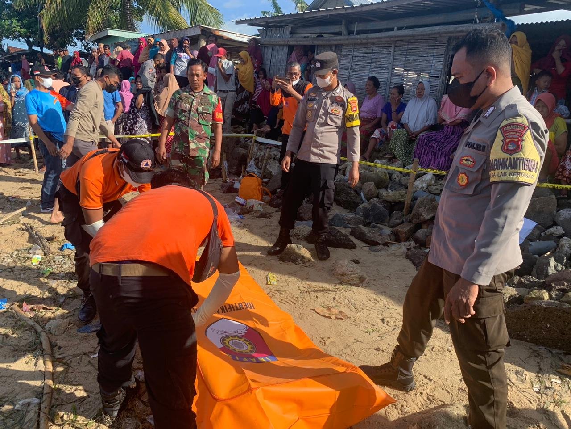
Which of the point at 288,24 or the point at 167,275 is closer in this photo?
the point at 167,275

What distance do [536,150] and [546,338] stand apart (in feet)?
7.35

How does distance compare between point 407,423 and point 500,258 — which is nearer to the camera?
point 500,258

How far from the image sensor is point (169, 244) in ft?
5.66

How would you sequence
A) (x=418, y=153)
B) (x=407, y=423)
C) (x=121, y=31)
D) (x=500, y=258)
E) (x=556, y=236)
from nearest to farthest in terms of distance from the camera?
(x=500, y=258)
(x=407, y=423)
(x=556, y=236)
(x=418, y=153)
(x=121, y=31)

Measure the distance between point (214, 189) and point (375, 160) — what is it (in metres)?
2.98

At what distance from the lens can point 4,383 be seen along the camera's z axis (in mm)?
2551

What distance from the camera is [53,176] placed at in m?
5.61

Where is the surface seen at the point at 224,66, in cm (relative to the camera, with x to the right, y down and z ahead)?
(-144, -348, 956)

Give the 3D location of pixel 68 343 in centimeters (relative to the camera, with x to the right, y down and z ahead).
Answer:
(-159, 94, 298)

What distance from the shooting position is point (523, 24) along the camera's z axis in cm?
642

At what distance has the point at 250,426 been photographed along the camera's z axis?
6.01 ft

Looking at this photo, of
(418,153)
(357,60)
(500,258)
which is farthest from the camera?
(357,60)

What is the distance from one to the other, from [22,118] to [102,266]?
8.73 metres

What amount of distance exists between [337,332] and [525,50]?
553cm

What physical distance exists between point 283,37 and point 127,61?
4529 millimetres

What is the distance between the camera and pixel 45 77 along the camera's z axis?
5852 millimetres

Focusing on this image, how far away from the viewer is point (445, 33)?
6801 mm

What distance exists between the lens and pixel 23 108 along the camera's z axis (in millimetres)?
8570

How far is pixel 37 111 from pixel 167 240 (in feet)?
16.6

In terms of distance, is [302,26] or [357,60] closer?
[357,60]

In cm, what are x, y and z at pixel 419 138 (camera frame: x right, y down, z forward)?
(223, -126, 675)

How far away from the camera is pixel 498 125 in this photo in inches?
67.4
